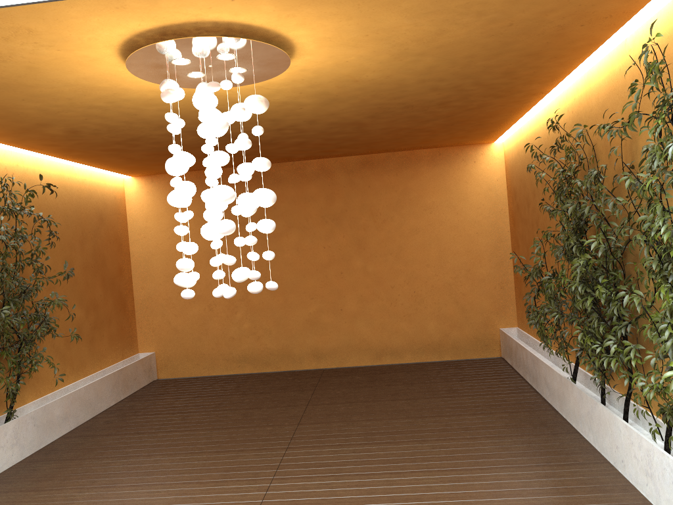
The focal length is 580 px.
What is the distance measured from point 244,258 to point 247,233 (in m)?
0.36

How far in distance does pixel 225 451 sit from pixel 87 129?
318cm

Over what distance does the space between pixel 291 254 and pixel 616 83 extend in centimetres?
513

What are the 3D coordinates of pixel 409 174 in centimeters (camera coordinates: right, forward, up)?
(103, 825, 110)

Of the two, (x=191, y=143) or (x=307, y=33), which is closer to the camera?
(x=307, y=33)

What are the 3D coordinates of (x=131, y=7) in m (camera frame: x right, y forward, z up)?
(-1.01, 2.87, 1.21)

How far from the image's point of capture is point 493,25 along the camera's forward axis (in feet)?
11.6

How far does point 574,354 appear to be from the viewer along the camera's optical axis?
569 centimetres

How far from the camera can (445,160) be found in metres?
8.20

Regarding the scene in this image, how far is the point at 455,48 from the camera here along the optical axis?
3.92 m

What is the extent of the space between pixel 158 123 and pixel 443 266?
4.47 m

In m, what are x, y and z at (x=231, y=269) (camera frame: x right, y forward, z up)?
(-1.53, 8.49, -0.24)

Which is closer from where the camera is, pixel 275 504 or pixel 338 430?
pixel 275 504

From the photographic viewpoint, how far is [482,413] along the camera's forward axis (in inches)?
222

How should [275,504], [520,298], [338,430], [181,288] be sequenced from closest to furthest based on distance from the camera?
[275,504], [338,430], [520,298], [181,288]

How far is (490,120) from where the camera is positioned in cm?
653

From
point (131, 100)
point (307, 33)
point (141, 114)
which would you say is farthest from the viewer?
point (141, 114)

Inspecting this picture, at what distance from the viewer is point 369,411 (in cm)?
601

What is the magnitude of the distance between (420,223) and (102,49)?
218 inches

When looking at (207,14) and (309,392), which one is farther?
(309,392)

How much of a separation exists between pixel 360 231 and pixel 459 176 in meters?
1.58

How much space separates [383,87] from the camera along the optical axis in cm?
476

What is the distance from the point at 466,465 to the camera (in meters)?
4.40
